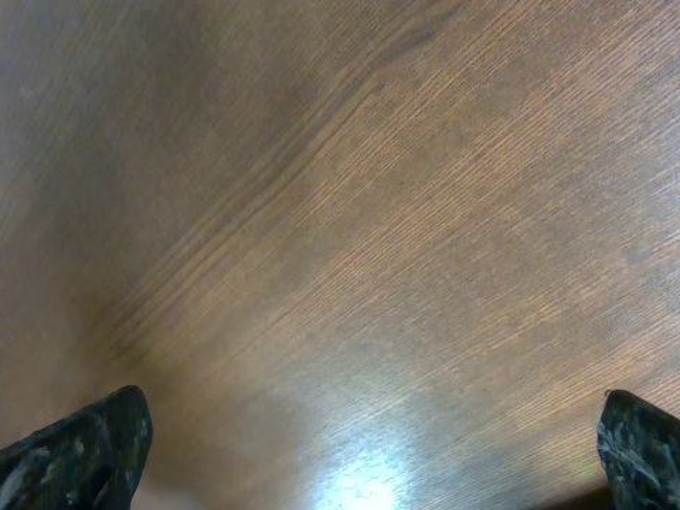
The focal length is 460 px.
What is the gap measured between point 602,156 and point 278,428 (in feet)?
1.092

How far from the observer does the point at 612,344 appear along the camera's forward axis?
27.6 cm

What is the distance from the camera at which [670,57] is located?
0.224 m

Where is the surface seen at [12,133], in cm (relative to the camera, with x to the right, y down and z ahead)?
(-29.7, -11.0, 43.9)

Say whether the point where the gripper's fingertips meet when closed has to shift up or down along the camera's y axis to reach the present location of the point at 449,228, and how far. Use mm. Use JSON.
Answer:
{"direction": "up", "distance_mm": 52}

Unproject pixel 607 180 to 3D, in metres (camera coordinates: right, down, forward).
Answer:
(0.154, -0.043, 0.252)

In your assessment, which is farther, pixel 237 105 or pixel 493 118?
pixel 237 105

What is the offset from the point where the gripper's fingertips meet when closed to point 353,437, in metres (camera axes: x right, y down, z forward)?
(0.005, 0.116, 0.285)

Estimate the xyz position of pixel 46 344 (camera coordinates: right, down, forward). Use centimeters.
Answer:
(-31.1, 9.6, 51.1)

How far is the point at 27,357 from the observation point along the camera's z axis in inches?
20.91

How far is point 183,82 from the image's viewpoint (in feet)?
1.143

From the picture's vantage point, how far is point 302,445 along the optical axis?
1.329 ft

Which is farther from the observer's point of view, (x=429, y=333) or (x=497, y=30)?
(x=429, y=333)

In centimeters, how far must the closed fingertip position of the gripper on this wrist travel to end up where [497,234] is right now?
21.8

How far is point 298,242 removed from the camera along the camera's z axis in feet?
1.138

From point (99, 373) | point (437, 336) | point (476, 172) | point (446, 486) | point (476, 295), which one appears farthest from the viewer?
point (99, 373)

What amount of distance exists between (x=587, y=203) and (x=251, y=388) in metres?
0.306

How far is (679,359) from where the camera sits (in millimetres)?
262

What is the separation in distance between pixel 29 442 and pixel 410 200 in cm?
25.7

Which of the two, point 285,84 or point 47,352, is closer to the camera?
point 285,84

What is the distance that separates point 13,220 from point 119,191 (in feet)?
0.492

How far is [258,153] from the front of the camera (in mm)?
340

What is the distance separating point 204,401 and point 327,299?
178mm

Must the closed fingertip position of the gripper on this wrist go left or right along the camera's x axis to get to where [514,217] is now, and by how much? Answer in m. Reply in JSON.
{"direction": "right", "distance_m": 0.102}

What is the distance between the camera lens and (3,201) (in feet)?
1.546

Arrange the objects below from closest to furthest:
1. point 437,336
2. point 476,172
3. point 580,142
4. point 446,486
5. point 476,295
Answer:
point 580,142
point 476,172
point 476,295
point 437,336
point 446,486

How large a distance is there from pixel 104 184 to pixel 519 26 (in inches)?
13.77
